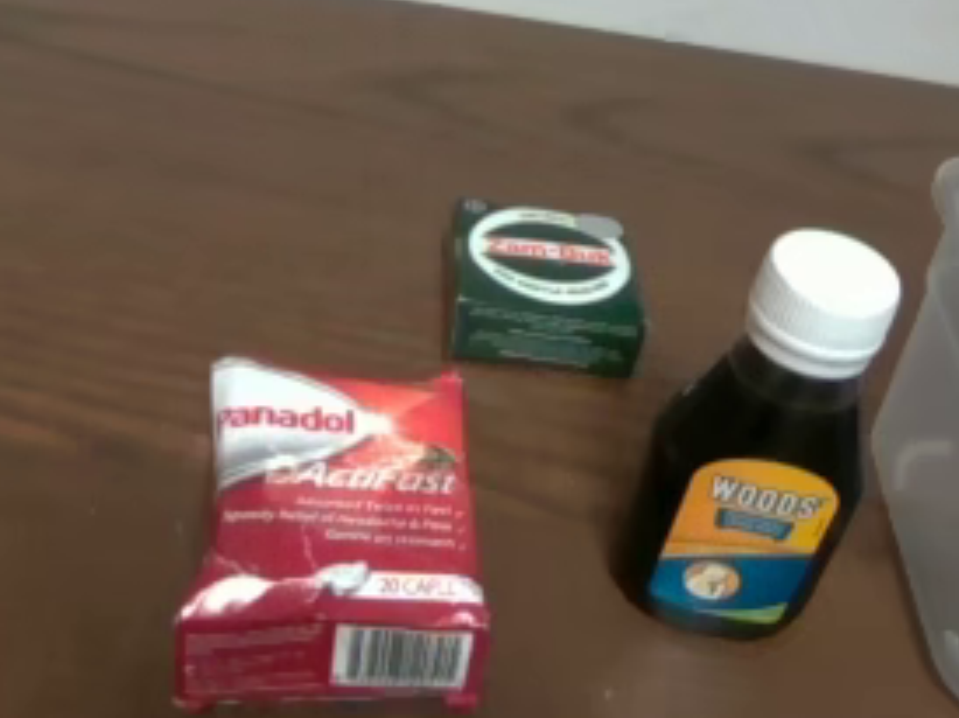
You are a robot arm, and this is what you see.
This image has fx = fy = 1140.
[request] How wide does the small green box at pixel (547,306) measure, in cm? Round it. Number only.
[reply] 6
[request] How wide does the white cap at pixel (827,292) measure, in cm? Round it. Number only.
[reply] 3
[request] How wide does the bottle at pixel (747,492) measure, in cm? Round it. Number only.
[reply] 5
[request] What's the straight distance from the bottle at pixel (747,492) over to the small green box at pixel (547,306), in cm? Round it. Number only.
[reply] 11
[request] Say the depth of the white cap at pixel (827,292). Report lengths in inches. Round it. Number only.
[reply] 9
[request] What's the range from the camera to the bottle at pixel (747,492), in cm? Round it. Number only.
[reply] 27
